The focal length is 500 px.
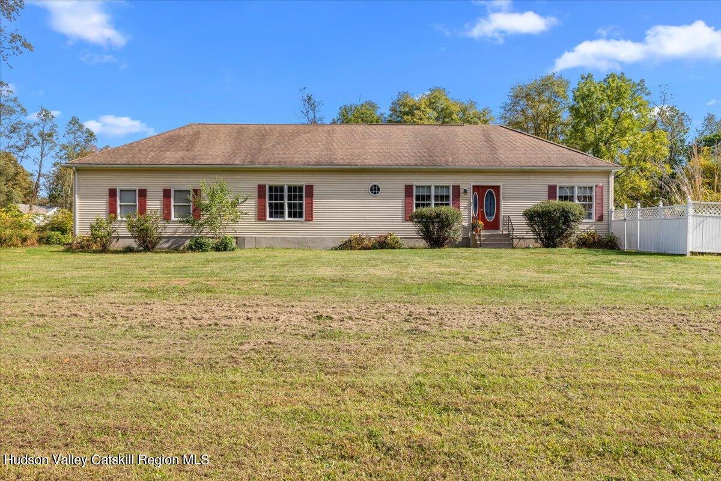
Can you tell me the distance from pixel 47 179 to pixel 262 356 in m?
57.0

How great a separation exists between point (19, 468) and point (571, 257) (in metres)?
12.3

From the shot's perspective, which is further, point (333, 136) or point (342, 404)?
point (333, 136)

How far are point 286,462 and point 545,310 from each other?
14.7 feet

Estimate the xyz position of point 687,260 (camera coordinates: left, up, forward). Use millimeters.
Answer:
(-8069, -482, 12273)

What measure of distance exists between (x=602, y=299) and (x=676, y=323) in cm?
138

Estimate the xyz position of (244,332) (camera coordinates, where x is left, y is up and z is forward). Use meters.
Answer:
(1.24, -0.98, 5.32)

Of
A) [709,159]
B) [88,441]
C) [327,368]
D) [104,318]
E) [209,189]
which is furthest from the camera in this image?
[709,159]

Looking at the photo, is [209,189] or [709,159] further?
[709,159]

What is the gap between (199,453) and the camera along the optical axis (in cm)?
281

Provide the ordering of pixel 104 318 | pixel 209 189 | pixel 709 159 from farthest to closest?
pixel 709 159 > pixel 209 189 > pixel 104 318

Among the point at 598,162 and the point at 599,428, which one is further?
the point at 598,162

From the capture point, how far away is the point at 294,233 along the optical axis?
17781 millimetres

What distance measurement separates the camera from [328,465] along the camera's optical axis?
2674 millimetres

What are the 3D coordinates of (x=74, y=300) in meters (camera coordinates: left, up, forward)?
(4.06, -0.85, 7.05)

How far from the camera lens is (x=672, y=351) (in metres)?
4.50

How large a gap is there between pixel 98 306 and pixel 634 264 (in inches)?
416

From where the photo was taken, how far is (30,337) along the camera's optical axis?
5.10 meters

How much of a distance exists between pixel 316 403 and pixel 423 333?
6.54 feet

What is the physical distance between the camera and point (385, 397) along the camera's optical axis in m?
3.52

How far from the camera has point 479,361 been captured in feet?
14.0

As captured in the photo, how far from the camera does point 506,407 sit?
334 centimetres

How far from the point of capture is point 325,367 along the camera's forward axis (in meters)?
4.17
